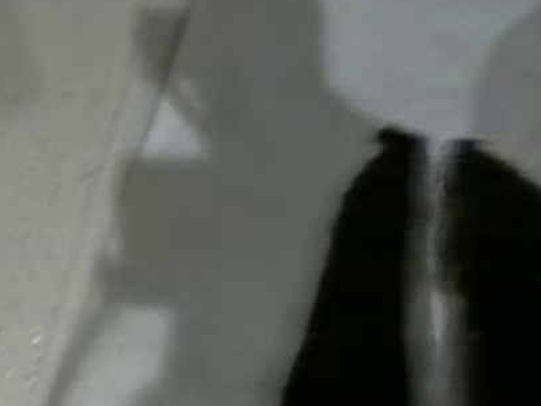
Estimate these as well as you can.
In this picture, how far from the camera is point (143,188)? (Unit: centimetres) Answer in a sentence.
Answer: From the viewpoint of this photo, point (143,188) is 35.3 centimeters away.
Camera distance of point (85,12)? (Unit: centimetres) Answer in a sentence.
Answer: From the lens, point (85,12) is about 35.2 centimeters away.
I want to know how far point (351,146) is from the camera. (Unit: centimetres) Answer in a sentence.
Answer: The estimated depth of point (351,146) from the camera is 37.9 centimeters.
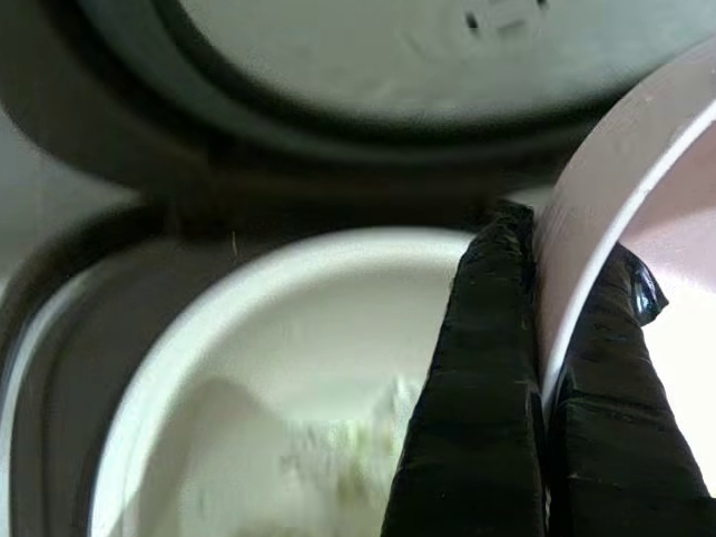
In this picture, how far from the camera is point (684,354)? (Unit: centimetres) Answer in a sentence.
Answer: From the viewpoint of this photo, point (684,354) is 16.7 centimeters away.
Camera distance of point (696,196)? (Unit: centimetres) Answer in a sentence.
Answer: From the lens, point (696,196) is about 15.3 centimeters away.
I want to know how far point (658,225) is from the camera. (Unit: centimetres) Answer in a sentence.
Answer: The estimated depth of point (658,225) from the camera is 15.8 centimeters.
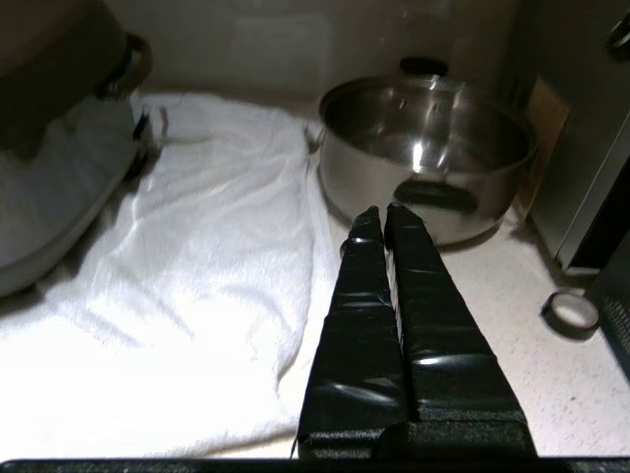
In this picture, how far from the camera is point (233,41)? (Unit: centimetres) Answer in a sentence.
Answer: From the viewpoint of this photo, point (233,41) is 63.7 centimeters away.
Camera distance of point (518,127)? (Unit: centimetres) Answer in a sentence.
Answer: From the lens, point (518,127) is about 48.9 centimeters away.
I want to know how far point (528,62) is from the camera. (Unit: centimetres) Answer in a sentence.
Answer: The estimated depth of point (528,62) from the camera is 52.7 centimeters.
